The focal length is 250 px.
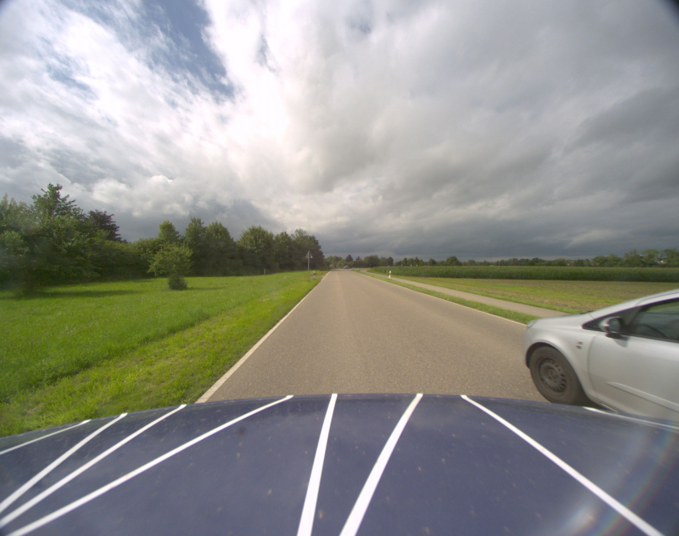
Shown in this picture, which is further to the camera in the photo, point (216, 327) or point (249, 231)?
point (249, 231)

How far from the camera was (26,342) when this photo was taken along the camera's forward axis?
6.19 metres

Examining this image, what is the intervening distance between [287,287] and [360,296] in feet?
30.0

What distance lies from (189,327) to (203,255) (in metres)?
41.7

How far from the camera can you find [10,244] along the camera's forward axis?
17994mm

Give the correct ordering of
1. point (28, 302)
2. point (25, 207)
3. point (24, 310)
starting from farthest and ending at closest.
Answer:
point (25, 207) > point (28, 302) > point (24, 310)

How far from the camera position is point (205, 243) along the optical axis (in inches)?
1752

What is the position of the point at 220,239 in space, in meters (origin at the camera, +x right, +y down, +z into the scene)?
(-22.62, -5.37, 46.98)

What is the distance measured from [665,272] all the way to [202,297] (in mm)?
82320

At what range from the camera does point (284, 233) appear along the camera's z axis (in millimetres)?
69598

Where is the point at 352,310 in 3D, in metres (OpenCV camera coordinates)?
(0.45, 1.55, 9.07)

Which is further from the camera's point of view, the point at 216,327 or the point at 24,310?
the point at 24,310

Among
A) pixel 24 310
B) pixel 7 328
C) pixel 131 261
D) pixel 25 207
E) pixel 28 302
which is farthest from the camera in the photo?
pixel 131 261

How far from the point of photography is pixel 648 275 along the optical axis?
52.1 meters

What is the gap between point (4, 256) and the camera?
16618 millimetres

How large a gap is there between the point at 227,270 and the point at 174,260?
28.9 meters

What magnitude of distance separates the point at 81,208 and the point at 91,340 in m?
38.3

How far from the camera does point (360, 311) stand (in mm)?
8987

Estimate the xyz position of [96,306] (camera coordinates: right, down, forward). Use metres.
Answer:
(-13.09, 2.10, 13.28)

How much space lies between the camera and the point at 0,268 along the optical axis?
53.2 ft

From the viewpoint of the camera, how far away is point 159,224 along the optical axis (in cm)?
4196

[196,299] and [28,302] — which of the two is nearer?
[196,299]

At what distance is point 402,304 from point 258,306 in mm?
6259
